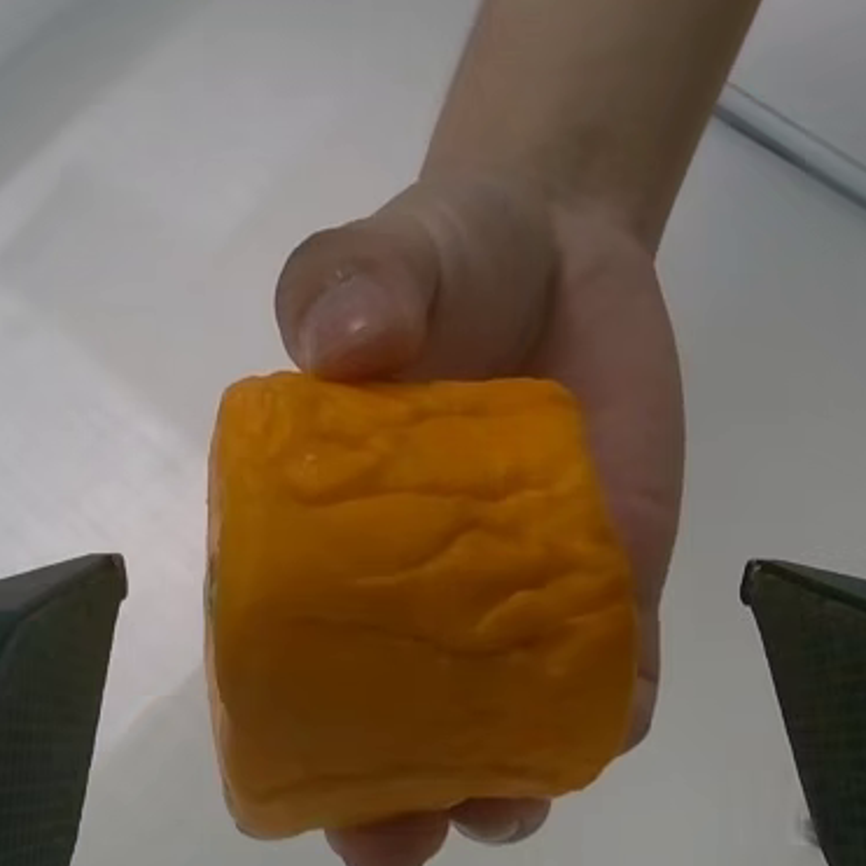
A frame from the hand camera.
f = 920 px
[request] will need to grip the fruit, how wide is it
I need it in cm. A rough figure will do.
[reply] The width across the fruit works out to 5 cm.
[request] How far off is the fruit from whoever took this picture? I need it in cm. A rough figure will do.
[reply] The depth of the fruit is 10 cm.
